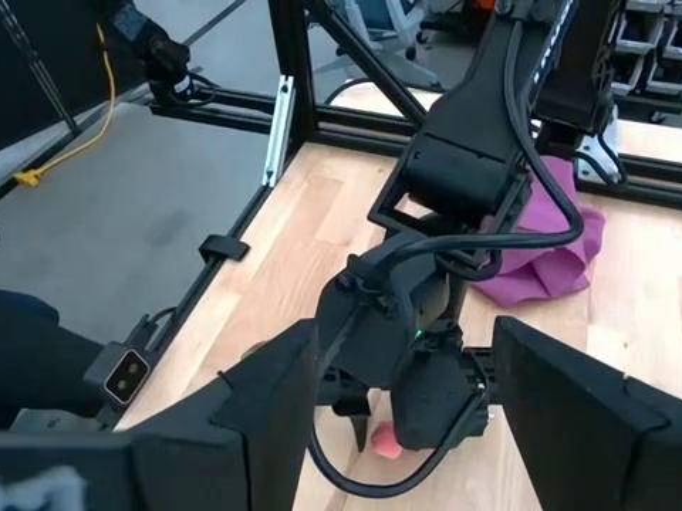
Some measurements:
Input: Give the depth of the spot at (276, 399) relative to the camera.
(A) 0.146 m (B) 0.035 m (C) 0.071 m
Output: C
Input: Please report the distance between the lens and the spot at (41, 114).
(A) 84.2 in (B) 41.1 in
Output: A
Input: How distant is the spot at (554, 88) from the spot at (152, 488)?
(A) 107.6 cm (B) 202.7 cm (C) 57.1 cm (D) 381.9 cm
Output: C
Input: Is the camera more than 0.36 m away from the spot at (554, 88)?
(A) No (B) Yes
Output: B
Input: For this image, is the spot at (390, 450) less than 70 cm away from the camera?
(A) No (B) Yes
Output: B
